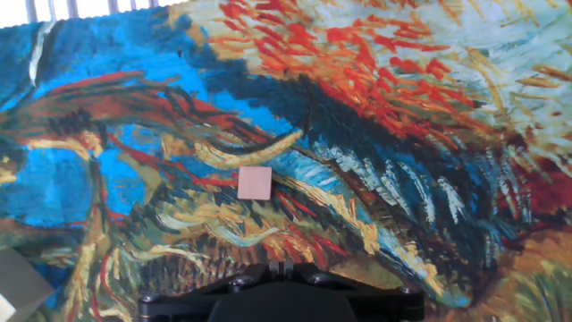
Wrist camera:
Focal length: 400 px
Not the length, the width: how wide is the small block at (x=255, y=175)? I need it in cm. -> The real-world width of the small block at (x=255, y=175) is close to 2.9 cm.
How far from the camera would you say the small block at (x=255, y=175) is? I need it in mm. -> The small block at (x=255, y=175) is at a depth of 363 mm.
